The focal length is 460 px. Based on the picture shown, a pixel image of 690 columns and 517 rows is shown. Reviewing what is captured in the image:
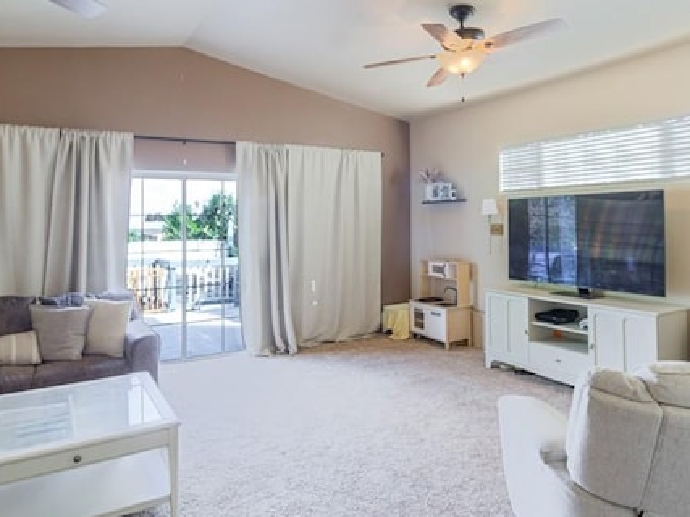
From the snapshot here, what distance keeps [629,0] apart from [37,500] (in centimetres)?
429

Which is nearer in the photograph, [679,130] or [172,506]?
[172,506]

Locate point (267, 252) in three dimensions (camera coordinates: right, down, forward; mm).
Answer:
(-849, -72, 4929)

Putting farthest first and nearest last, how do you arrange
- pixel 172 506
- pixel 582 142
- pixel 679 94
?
pixel 582 142 → pixel 679 94 → pixel 172 506

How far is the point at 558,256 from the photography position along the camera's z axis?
4.24 m

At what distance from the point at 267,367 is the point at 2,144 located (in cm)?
300

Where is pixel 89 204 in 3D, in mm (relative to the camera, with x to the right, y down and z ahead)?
(-2273, -484, 3933)

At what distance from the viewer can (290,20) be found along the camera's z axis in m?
3.60

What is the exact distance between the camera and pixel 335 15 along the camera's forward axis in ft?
11.2

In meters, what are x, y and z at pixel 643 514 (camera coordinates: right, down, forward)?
(0.84, 0.72, 1.42)

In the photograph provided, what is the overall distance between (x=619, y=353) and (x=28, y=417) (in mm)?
3847

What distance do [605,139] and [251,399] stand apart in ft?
12.2

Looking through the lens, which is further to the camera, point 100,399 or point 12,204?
point 12,204

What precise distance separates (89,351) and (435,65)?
12.3 ft

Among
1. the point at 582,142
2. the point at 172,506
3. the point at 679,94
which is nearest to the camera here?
the point at 172,506

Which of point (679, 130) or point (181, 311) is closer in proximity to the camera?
point (679, 130)

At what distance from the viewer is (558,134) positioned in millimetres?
4440

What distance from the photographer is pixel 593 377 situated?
1407 millimetres

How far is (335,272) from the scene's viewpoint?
5.38 metres

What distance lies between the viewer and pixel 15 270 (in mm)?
3695

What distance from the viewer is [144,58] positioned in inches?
166

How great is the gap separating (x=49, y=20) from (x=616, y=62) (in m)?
4.54

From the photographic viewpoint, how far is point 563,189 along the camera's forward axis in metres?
4.45
